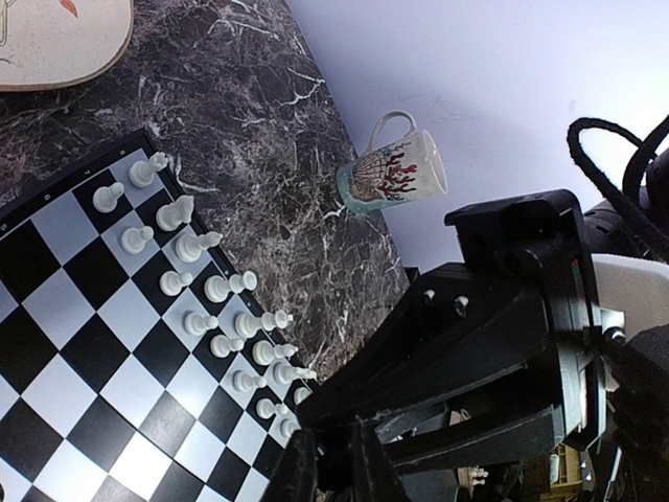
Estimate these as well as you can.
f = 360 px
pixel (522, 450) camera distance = 3.8 in
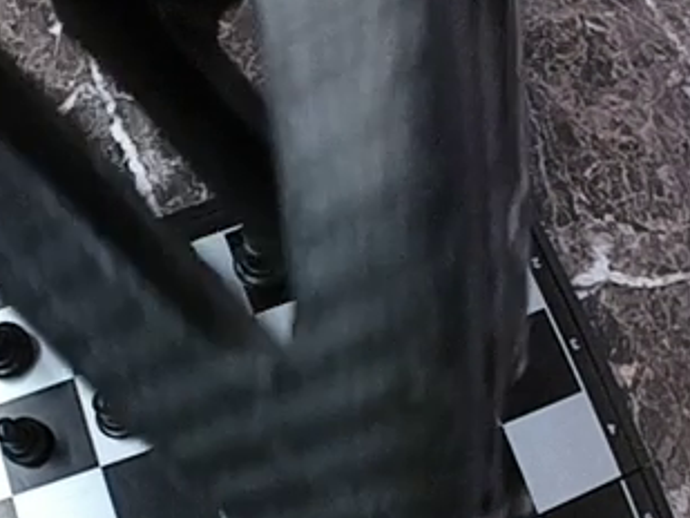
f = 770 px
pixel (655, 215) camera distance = 11.7 in
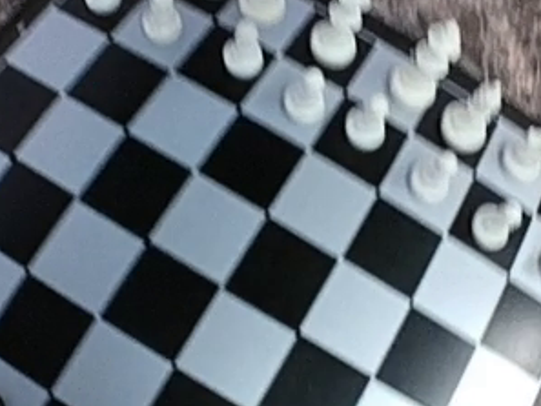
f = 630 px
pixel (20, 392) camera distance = 7.8 in
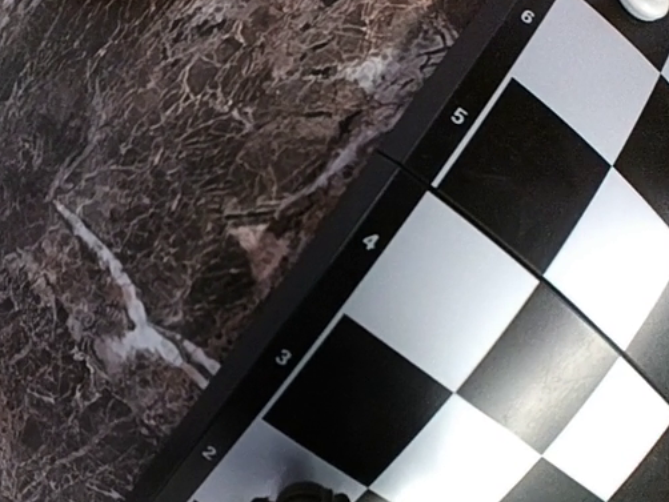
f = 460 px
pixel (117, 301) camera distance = 4.5 in
